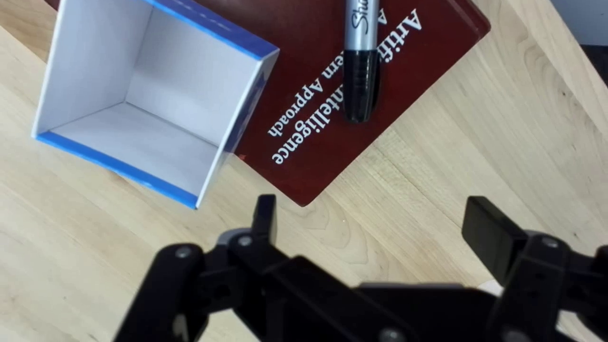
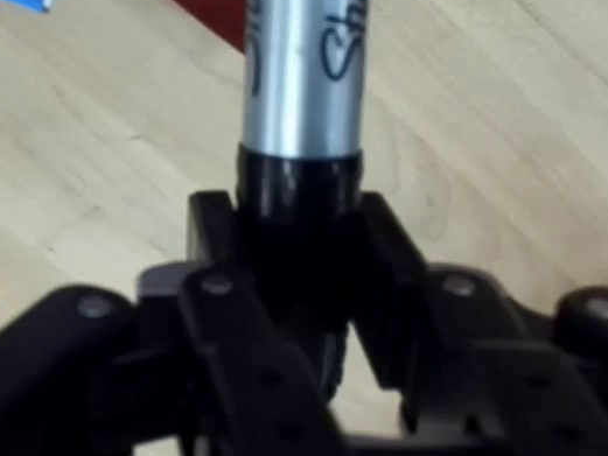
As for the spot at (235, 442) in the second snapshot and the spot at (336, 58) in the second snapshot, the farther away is the spot at (336, 58) in the second snapshot.
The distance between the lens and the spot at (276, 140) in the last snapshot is 150mm.
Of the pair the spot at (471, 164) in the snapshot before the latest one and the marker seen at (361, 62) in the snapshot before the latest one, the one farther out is the spot at (471, 164) in the snapshot before the latest one.
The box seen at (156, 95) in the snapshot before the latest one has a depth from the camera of 258mm.
